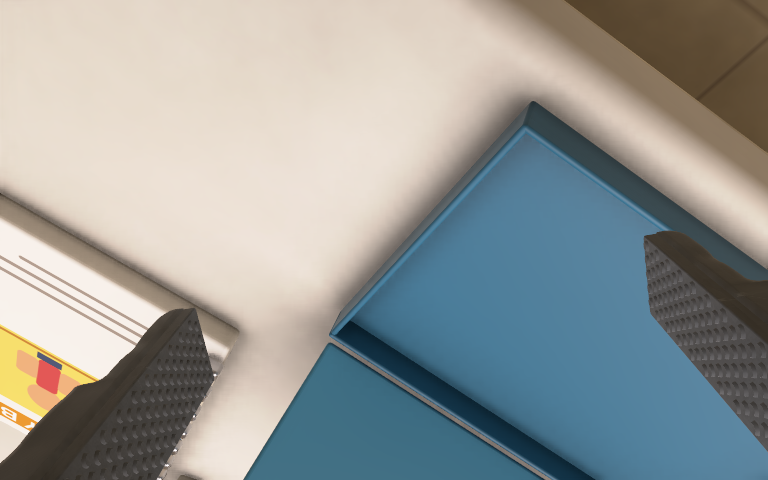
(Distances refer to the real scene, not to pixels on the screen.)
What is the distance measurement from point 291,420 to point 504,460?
0.111 m

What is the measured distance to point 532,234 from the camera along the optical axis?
28.7cm

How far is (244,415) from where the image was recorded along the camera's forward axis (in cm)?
46.6

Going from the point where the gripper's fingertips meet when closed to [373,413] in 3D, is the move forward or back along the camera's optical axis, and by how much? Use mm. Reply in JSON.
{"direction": "forward", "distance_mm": 143}

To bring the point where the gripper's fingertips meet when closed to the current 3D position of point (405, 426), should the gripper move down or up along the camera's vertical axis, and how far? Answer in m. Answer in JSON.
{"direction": "down", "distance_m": 0.072}

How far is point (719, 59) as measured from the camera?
95.3cm

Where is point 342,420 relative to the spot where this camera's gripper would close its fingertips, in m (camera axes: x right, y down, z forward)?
(-0.031, 0.067, 0.138)

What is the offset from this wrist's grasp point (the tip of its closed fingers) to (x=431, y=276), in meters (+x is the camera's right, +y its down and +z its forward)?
(0.011, -0.004, 0.114)

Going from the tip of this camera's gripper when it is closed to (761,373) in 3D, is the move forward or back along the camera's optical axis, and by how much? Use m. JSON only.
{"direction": "back", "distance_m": 0.076}

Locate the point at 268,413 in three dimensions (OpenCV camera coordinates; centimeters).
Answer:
(-7.4, 11.0, 45.4)

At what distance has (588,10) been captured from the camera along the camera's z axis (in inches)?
38.07

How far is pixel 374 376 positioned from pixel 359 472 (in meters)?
0.046

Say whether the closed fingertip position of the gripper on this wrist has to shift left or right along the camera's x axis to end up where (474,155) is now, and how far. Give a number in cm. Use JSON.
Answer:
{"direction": "right", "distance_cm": 2.5}

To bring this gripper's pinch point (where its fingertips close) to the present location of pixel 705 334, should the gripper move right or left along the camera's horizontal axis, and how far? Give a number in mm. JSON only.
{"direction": "right", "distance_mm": 61}

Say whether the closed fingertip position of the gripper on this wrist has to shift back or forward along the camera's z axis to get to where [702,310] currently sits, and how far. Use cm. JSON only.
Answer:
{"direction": "back", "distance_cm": 4.7}

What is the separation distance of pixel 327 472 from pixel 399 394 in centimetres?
5.1

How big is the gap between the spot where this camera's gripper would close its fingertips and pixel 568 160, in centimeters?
8.0

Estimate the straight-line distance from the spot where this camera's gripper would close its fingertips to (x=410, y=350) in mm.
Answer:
157

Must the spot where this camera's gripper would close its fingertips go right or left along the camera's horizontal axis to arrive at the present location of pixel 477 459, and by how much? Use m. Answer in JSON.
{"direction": "right", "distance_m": 0.037}

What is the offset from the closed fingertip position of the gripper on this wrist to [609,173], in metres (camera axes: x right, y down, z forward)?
(0.068, -0.044, 0.042)
